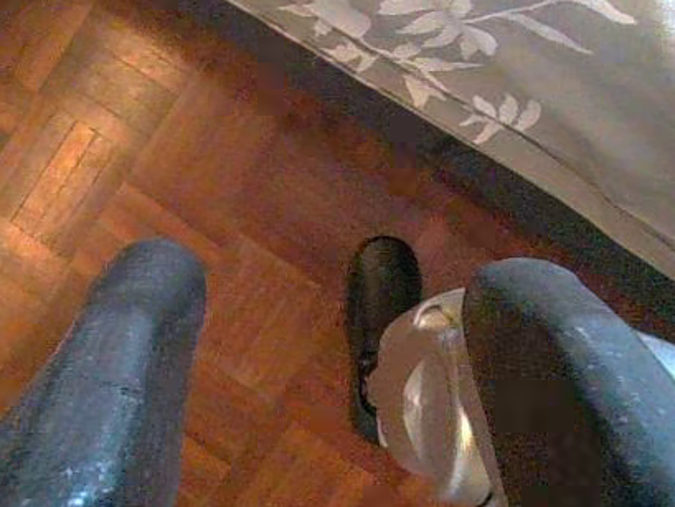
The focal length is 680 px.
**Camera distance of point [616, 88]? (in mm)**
307 millimeters.

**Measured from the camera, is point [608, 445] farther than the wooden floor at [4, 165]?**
No.

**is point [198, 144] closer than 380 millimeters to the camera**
No.

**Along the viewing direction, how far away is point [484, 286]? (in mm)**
103 millimeters.

